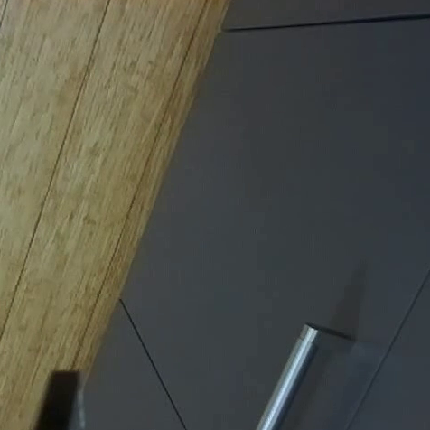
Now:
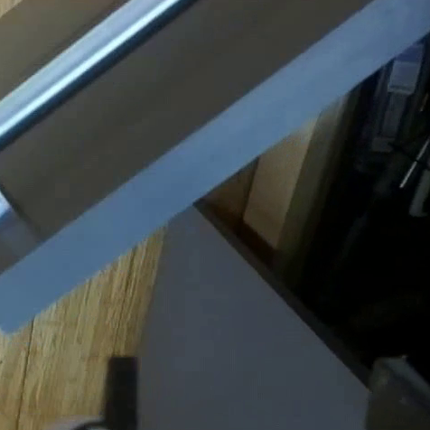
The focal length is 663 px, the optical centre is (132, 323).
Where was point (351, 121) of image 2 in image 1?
hidden
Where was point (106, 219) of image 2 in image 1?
moved
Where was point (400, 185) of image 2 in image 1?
hidden
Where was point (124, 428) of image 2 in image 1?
on the gripper
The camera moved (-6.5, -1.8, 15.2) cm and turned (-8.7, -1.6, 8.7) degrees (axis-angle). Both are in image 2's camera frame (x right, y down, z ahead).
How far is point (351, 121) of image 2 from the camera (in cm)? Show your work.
Match in image 1: hidden, so can't triangulate
Depth by eye ≈ 78.5 cm
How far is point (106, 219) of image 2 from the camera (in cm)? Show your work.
Match in image 1: it moved, so can't triangulate
Depth by eye ≈ 21.0 cm
